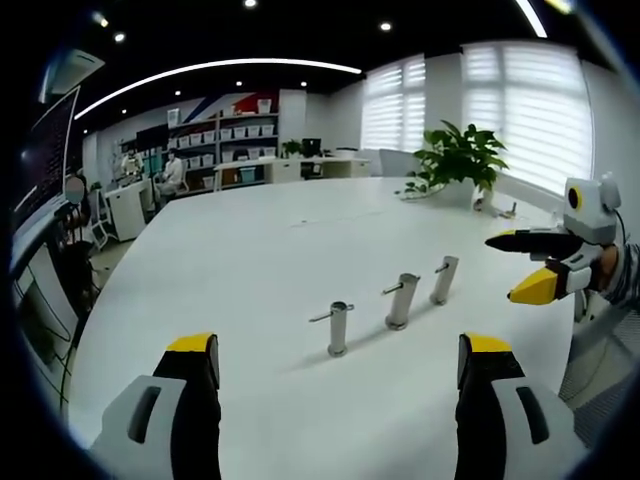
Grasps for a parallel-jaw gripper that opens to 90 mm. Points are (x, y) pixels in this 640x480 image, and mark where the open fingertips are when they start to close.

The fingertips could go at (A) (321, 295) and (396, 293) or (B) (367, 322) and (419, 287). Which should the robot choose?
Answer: B

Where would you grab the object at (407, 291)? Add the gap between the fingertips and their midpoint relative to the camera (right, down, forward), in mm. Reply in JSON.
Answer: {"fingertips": [[379, 294], [422, 313]], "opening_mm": 52, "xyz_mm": [71, 62, 208]}

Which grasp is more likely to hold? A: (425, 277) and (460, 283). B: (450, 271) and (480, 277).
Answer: A

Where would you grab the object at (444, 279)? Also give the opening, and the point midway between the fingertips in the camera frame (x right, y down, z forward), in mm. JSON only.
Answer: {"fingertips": [[421, 270], [467, 288]], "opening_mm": 69, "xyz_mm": [144, 45, 244]}

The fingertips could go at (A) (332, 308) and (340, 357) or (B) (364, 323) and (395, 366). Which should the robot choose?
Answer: A

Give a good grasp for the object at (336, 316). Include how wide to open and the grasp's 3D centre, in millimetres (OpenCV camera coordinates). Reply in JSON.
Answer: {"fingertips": [[325, 311], [348, 353]], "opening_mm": 54, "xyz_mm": [3, 77, 178]}

